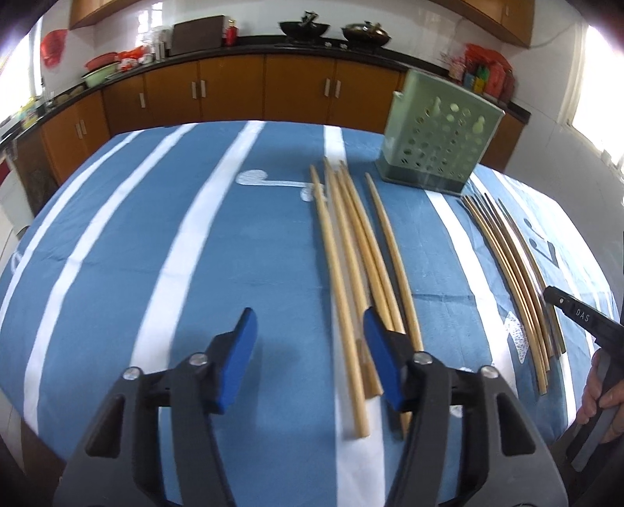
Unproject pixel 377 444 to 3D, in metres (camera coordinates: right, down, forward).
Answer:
(0.038, 0.110, 0.102)

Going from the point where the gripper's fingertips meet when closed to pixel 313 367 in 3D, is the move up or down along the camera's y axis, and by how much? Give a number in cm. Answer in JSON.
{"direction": "down", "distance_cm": 3.3}

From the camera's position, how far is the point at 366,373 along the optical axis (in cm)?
13.0

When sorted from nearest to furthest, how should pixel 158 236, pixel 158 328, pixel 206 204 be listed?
1. pixel 158 328
2. pixel 158 236
3. pixel 206 204

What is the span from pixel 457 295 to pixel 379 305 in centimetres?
8.0

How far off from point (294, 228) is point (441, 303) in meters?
0.139

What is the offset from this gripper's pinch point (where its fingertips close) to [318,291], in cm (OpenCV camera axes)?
(0.5, -0.9, 3.7)

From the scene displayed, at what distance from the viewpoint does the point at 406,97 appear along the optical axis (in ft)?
0.649

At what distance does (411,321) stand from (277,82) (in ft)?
4.477

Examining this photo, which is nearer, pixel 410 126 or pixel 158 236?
pixel 158 236

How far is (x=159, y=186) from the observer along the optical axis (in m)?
0.230

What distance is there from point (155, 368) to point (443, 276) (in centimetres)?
23.3

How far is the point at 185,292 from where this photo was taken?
0.505 feet

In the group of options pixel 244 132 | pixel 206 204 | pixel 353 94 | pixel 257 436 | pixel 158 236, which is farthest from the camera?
pixel 353 94

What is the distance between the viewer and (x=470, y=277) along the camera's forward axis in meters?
0.191

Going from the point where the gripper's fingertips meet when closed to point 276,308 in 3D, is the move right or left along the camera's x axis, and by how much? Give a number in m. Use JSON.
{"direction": "left", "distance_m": 0.023}

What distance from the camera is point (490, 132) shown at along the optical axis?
205mm

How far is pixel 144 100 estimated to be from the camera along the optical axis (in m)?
0.974

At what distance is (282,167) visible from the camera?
271 millimetres

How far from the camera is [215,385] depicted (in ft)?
0.211

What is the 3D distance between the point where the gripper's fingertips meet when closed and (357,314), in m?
0.041

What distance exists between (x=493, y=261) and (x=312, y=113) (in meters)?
1.318

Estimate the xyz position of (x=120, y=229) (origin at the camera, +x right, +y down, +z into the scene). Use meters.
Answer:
(-0.191, -0.026, 0.183)

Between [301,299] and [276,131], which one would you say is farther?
[276,131]

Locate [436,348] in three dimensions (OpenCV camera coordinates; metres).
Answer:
(0.089, 0.067, 0.145)

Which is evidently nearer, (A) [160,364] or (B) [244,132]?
(A) [160,364]

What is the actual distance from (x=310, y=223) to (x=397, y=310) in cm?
10.6
